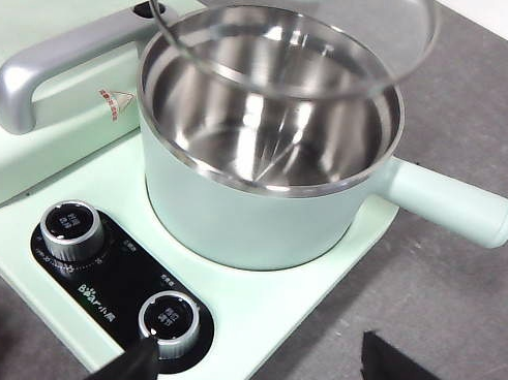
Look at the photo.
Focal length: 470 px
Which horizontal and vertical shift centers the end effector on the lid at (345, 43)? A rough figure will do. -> Right: 54 mm, then up: 80 mm
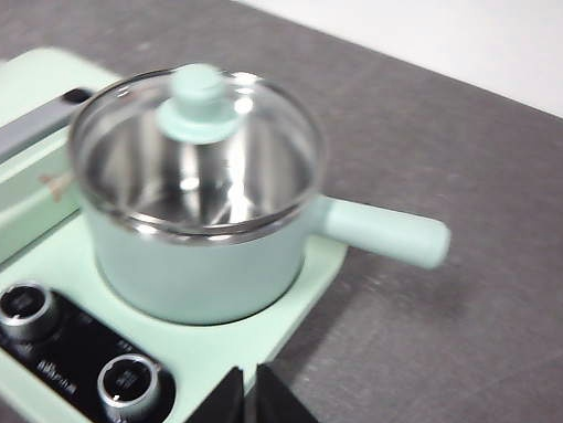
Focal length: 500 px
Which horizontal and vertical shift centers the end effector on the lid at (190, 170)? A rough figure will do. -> Left: 40 mm, then up: 7 mm
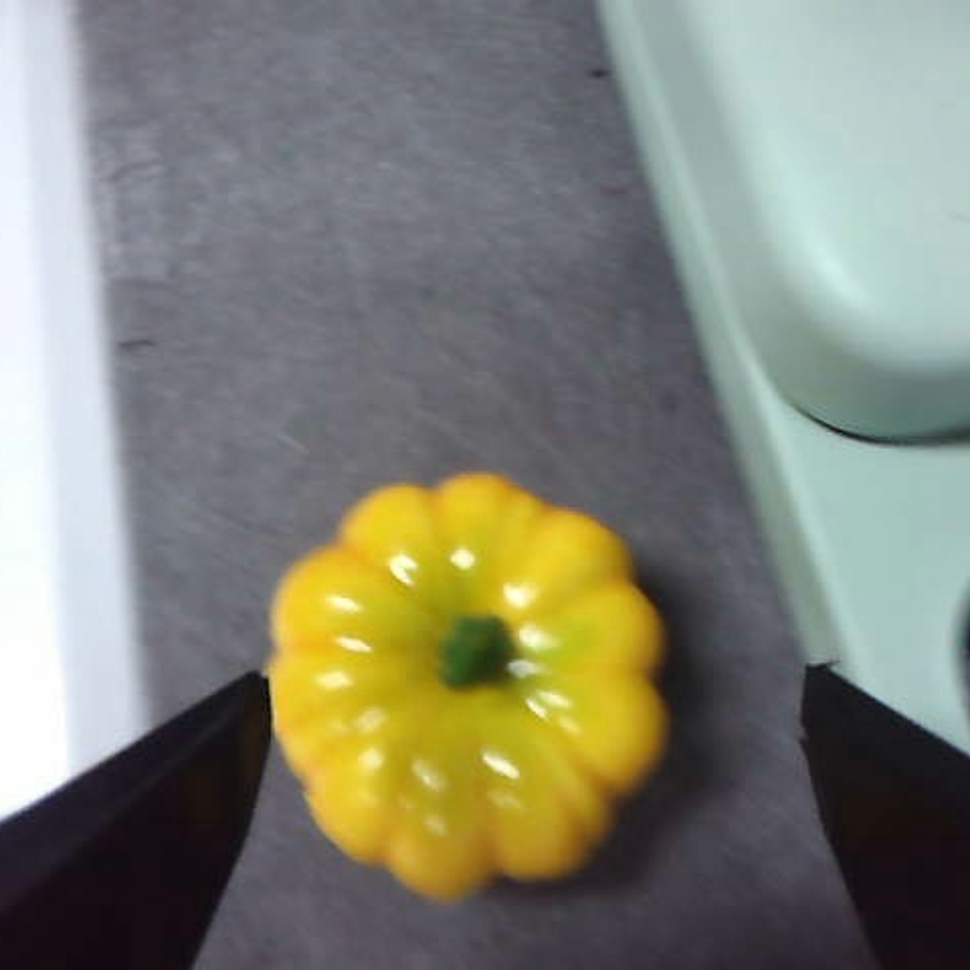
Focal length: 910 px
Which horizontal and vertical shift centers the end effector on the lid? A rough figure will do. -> Right: 69 mm, then up: 64 mm
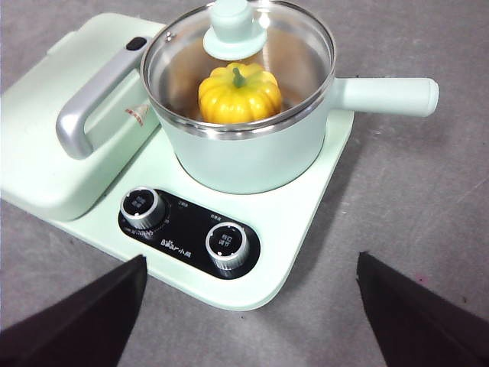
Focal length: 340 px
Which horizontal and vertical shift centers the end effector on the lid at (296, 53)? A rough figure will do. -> Right: 40 mm, then up: 68 mm
